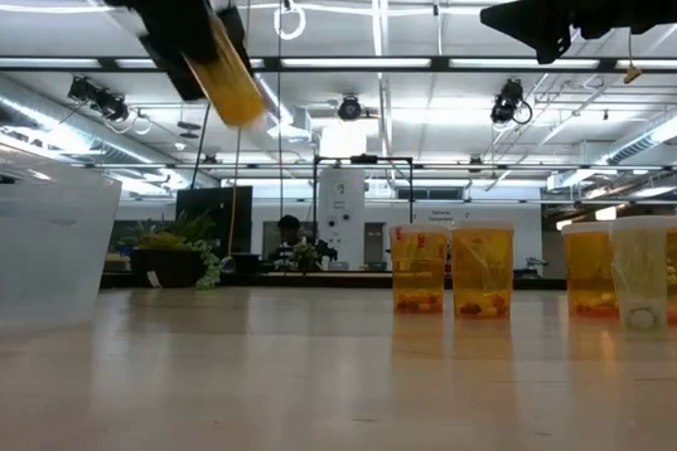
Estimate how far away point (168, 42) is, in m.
0.236
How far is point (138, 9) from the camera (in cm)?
19.6
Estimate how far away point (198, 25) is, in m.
0.194
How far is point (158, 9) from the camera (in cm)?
19.1
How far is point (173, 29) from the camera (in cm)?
19.1
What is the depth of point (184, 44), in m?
0.191
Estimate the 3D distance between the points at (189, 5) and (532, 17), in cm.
29.5
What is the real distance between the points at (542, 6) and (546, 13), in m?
0.007
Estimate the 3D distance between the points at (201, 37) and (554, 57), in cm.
33.7
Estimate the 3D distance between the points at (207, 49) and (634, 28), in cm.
36.0
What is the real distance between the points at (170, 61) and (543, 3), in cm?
31.7
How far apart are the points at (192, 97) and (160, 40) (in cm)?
7.0
